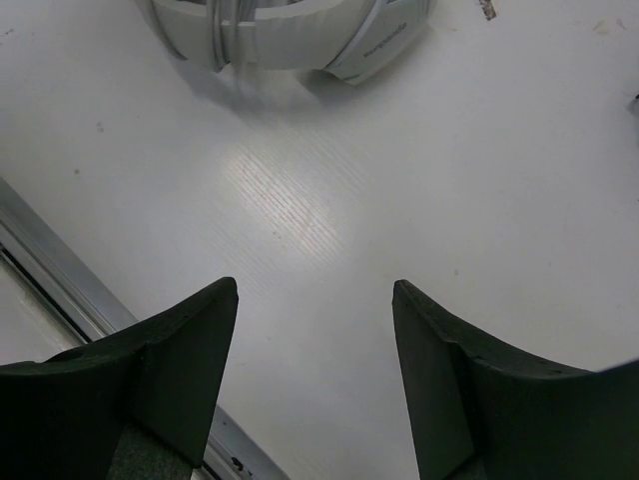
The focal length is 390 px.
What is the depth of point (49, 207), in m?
0.307
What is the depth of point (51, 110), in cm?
31.8
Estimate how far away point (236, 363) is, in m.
0.292
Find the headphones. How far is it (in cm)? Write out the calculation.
Pixel: (346, 39)
Endpoints: (168, 42), (408, 42)
Size in the image = 408 − 168 = 240 px
Physical size ≈ 16.9 cm
Depth = focal length × physical size / size in the image = 390 × 16.9 / 240 = 27.5 cm
